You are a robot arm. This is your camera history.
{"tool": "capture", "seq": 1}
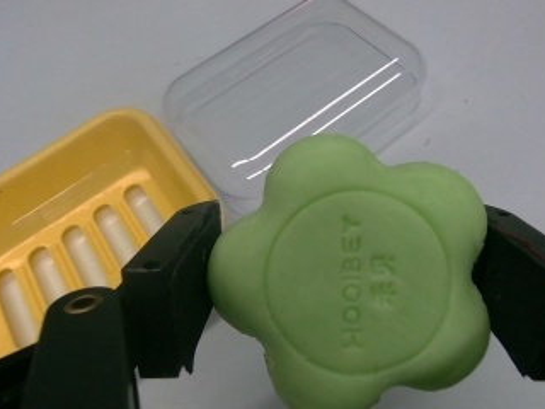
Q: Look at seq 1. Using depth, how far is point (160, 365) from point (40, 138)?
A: 11.4 inches
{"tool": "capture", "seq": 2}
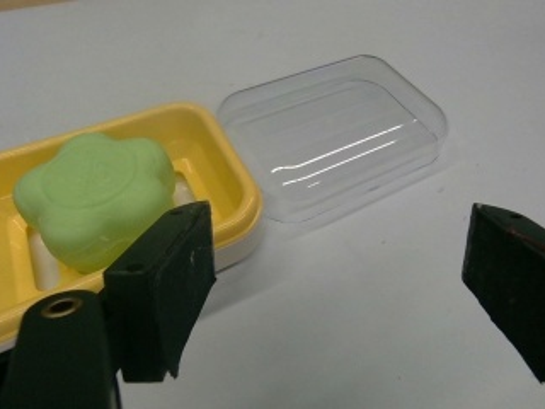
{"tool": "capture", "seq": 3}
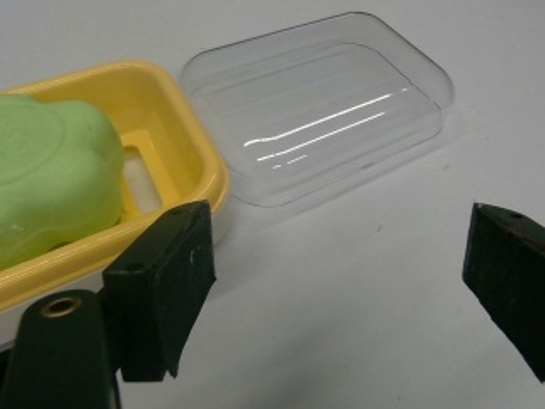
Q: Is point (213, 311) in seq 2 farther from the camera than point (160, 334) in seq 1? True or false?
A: true
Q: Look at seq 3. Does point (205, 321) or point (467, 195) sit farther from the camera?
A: point (467, 195)
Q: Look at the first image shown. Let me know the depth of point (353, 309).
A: 2.9 inches
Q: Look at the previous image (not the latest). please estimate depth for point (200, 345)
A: 9.4 inches
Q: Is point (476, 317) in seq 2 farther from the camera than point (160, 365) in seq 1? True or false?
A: true
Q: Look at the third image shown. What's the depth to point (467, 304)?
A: 8.8 inches
